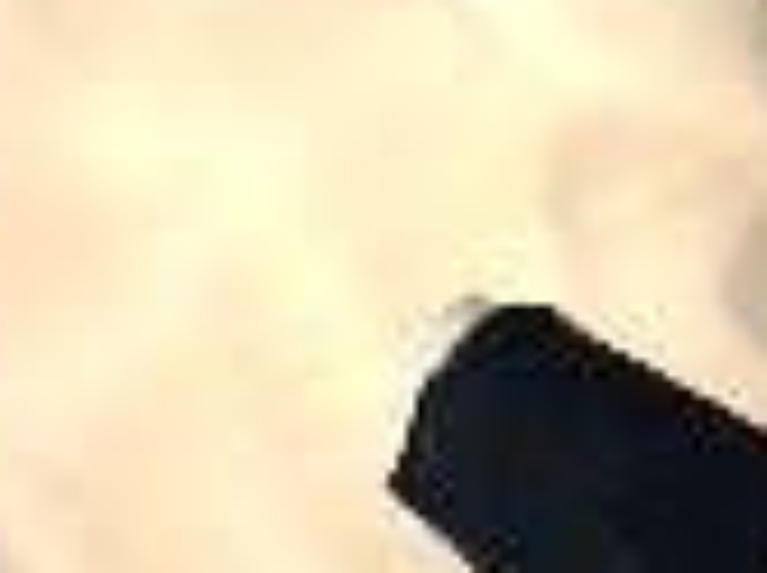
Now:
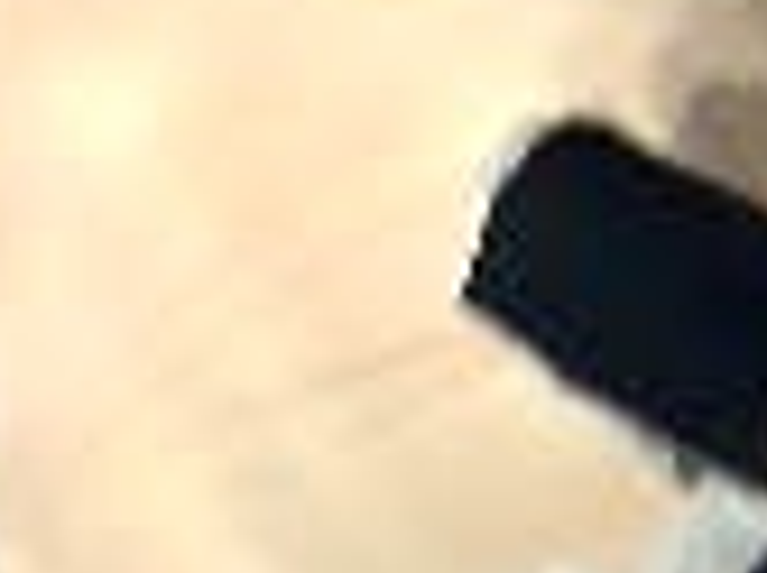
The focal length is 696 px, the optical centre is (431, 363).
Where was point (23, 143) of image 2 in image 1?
[140, 174]
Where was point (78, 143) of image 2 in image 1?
[198, 179]
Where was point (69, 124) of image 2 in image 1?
[191, 162]
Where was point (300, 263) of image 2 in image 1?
[397, 298]
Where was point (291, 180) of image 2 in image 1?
[398, 228]
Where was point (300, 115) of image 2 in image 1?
[412, 175]
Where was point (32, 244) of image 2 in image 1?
[135, 265]
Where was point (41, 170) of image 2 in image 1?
[156, 200]
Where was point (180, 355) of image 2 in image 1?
[270, 373]
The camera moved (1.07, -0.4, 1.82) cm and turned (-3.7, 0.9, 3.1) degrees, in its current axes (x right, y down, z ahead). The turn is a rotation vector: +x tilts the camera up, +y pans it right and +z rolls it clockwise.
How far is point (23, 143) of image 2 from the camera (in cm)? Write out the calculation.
Match in image 1: (140, 174)
Lens distortion: too large to triangulate
Depth ≈ 11.5 cm
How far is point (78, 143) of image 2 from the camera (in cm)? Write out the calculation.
Match in image 1: (198, 179)
Lens distortion: too large to triangulate
Depth ≈ 10.8 cm
